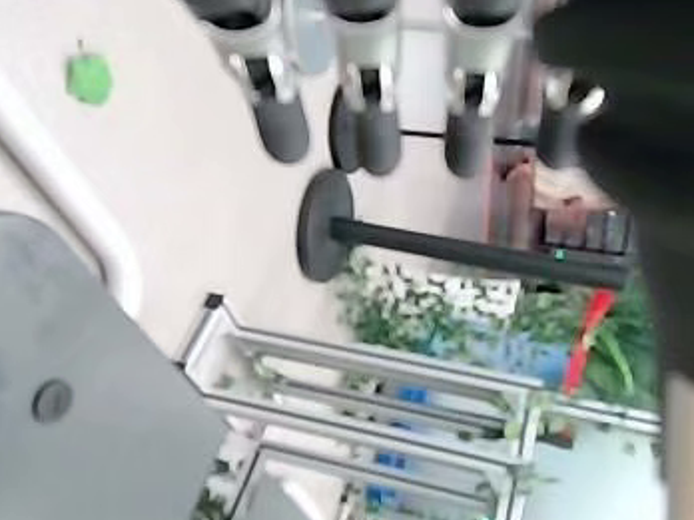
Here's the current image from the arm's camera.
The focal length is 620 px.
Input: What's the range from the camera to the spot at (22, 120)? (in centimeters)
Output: ~79.5 centimeters.
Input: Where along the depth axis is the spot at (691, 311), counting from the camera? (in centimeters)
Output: ~7.1 centimeters.
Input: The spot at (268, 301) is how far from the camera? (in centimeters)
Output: ~148.0 centimeters.
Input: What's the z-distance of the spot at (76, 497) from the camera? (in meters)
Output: ~0.350 meters.
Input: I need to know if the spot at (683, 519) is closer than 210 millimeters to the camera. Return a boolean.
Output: True
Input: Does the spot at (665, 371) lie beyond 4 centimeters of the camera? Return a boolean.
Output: True
